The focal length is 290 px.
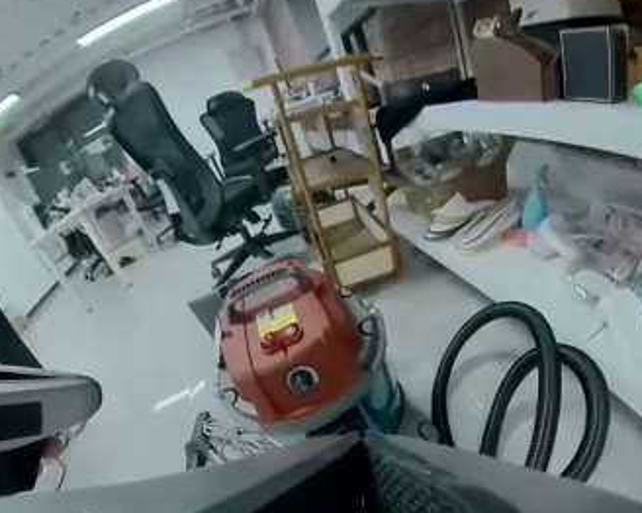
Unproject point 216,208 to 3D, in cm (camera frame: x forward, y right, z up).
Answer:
(122.7, -43.4, 20.1)

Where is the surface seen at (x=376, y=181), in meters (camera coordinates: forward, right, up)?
(0.930, 0.173, 0.242)

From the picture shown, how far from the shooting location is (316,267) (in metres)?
1.45

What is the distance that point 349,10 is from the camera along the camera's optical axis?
1124 mm

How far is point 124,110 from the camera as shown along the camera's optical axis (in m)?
1.03

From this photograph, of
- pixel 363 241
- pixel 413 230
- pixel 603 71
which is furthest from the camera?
pixel 363 241

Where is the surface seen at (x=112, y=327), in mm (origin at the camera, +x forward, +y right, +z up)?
(1808, -1420, -446)

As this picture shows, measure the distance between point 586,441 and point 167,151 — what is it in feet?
4.83

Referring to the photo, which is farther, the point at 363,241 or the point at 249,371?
the point at 363,241

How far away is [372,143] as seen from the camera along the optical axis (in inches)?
34.39

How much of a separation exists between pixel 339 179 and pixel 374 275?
388 mm

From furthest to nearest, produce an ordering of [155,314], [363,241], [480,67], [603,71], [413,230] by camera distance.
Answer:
1. [155,314]
2. [363,241]
3. [413,230]
4. [480,67]
5. [603,71]

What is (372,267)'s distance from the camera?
1.10 metres

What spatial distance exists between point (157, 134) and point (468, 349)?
1329 millimetres

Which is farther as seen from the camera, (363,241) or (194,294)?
(194,294)

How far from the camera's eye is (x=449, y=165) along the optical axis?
90.0cm

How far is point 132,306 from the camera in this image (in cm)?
197.9

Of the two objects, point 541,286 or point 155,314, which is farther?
point 155,314

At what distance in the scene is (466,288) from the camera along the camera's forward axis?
94.6 centimetres

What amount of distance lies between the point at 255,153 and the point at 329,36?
0.56m

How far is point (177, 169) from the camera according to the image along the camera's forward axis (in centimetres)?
120.4

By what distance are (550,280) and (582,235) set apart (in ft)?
0.53

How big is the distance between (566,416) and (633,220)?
57.3cm
